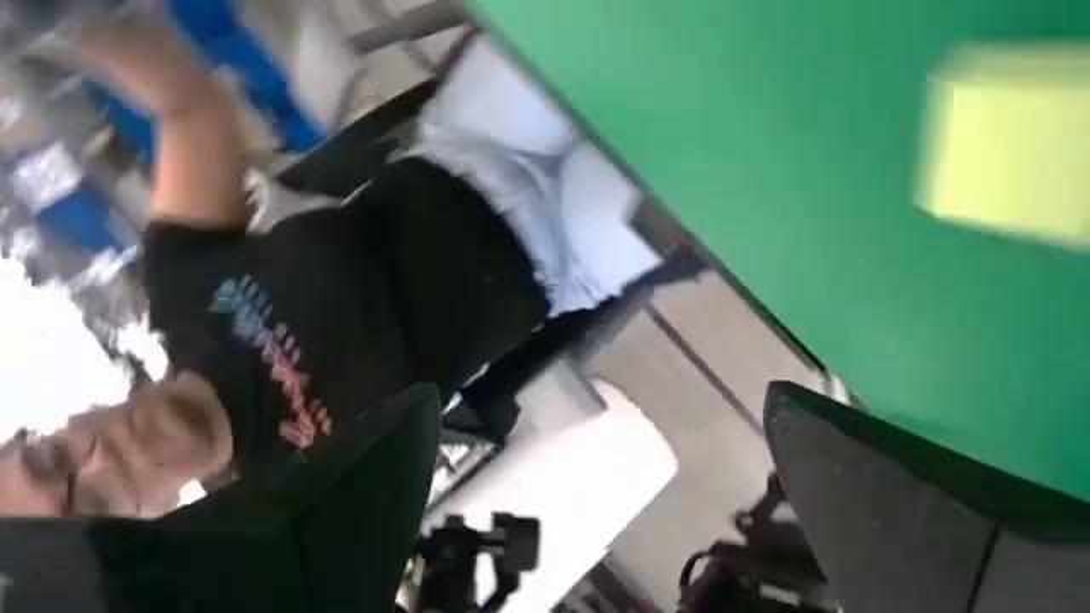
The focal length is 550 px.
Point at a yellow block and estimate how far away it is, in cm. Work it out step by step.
Location: (1007, 145)
Endpoints: (1002, 43), (1002, 234)
Span in pixels = 234 - 43 = 191 px
Real span ≈ 3.7 cm
Depth = focal length × real span / span in pixels = 550 × 3.7 / 191 = 10.7 cm
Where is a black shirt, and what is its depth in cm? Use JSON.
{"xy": [341, 307], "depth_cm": 63.3}
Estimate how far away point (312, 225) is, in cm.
66.8
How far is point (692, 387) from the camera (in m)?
1.634
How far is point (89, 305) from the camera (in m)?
2.261
